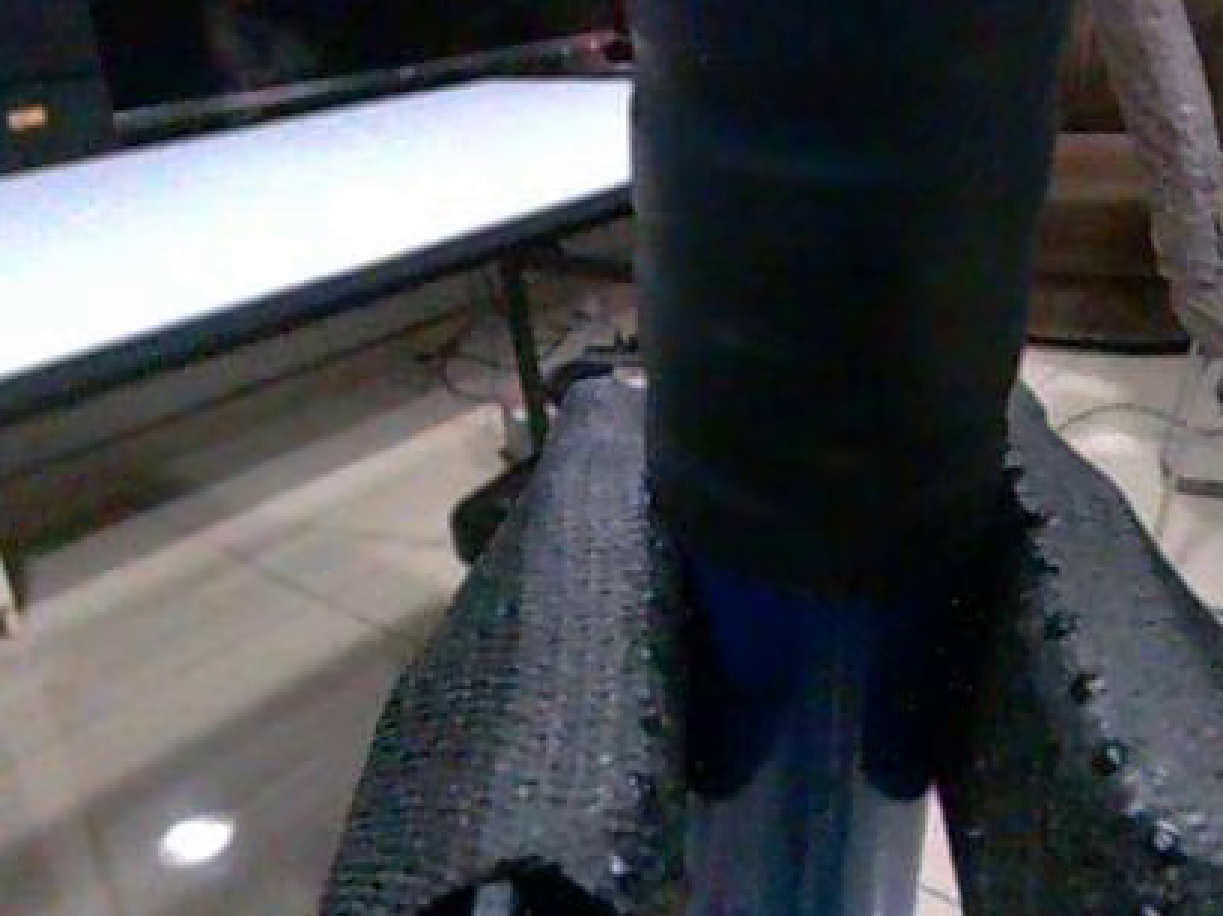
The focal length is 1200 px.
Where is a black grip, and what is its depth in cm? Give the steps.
Location: (872, 270)
Opposite edges: (635, 102), (1050, 106)
Apparent size = sqrt((1050 - 635)^2 + (106 - 102)^2) = 415 px
True size ≈ 2.2 cm
Distance = focal length * true size / apparent size = 1200 * 2.2 / 415 = 6.4 cm
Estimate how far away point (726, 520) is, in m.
0.07
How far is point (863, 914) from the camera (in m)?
0.09
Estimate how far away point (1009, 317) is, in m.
0.07
